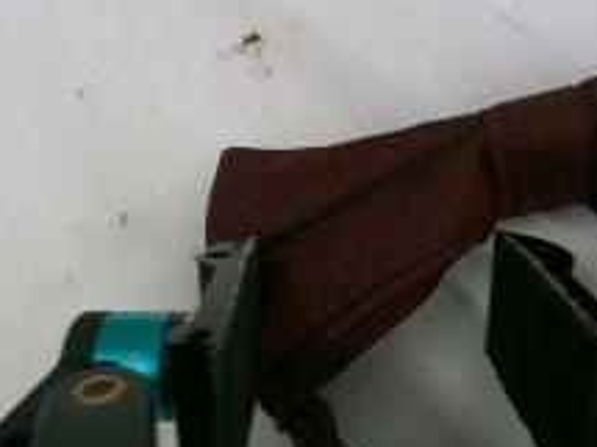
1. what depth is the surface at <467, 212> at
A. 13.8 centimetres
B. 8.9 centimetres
B.
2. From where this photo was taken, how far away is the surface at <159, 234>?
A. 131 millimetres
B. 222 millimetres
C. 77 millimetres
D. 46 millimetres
A.
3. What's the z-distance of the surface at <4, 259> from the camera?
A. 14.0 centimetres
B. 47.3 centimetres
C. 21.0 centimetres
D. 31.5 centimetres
A.
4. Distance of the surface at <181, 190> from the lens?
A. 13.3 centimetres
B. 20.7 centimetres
A.
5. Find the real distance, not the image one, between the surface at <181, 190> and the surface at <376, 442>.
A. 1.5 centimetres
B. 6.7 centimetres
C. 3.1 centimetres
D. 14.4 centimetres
B.
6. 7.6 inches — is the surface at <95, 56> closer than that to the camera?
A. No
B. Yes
B.
